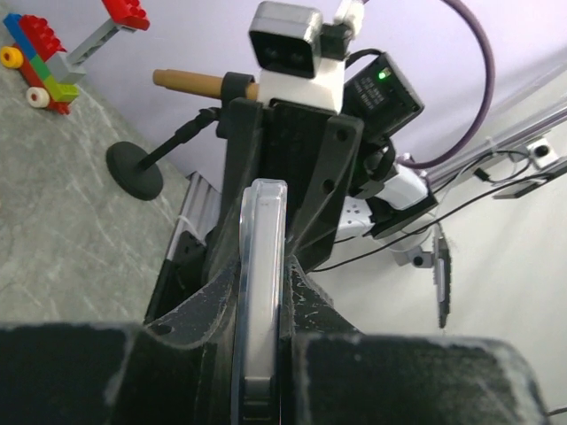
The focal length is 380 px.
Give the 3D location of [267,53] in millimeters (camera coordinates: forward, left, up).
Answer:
(246, 10, 102)

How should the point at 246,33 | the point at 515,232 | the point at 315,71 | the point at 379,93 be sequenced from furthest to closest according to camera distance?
1. the point at 515,232
2. the point at 246,33
3. the point at 379,93
4. the point at 315,71

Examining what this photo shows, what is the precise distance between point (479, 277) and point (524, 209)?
28.7 cm

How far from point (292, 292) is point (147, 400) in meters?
0.06

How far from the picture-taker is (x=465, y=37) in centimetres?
72.0

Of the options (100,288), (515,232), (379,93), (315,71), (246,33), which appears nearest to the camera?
(315,71)

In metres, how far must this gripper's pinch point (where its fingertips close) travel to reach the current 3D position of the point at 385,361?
0.12

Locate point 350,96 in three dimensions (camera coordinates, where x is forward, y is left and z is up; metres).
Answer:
(0.312, -0.054, 0.094)

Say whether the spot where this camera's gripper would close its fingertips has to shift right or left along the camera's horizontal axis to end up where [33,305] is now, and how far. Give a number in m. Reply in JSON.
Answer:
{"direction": "left", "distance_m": 0.256}

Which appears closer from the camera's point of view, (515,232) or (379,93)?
(379,93)

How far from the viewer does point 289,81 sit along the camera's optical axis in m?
0.26

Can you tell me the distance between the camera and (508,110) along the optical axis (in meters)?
0.83

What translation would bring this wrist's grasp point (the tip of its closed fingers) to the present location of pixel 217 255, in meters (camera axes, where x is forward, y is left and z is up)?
(0.087, 0.035, -0.008)

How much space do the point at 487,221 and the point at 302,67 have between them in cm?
107.6

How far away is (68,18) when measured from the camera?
63.2 centimetres

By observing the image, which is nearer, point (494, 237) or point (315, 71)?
point (315, 71)

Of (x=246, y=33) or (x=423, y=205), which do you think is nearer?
(x=423, y=205)

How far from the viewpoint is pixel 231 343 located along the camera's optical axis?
0.08 m

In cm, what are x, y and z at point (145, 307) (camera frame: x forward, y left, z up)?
(52.5, 19.0, -13.1)

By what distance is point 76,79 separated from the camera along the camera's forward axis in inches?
21.37

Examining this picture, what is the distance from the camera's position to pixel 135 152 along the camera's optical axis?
0.66 metres

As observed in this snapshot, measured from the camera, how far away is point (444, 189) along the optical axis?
825 mm

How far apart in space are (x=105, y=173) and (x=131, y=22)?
0.737ft

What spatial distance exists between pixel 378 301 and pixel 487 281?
1.249 ft

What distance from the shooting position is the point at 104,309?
0.47 m

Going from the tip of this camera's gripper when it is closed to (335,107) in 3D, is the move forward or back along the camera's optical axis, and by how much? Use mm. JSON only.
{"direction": "forward", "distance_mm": 108}

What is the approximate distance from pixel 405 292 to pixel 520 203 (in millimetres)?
440
